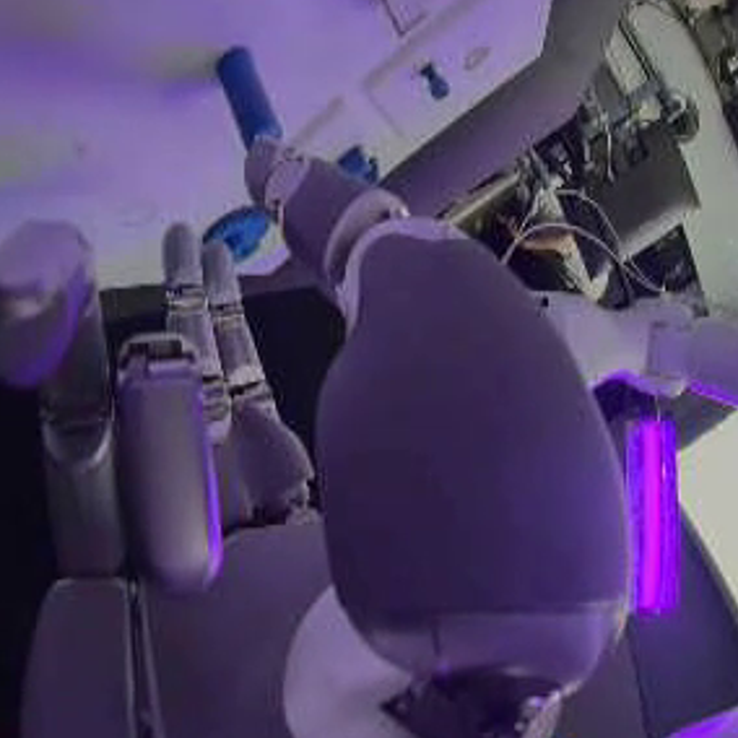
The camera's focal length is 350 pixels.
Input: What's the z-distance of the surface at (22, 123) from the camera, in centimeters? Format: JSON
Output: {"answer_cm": 7.5}
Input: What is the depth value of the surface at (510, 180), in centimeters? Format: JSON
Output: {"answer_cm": 163.4}
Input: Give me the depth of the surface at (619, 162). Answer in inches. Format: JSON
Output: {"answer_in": 47.9}
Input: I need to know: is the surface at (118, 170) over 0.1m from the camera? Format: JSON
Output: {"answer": true}
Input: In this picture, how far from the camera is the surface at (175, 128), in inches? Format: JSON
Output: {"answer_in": 5.4}
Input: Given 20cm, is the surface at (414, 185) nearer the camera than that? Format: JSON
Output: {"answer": false}
